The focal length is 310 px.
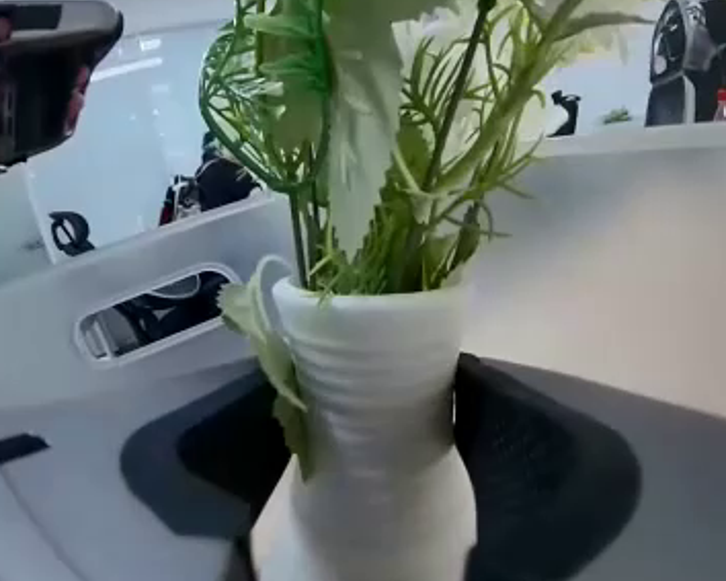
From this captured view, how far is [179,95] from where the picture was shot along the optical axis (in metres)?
1.940

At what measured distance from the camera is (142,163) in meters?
2.011

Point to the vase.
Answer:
(364, 454)

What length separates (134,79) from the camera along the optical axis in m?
1.728

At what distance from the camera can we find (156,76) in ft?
5.907

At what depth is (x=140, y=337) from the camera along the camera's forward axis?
3.291 ft

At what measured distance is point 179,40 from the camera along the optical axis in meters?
1.734

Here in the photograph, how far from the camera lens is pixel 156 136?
6.530ft

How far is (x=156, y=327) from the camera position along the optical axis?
0.989 metres
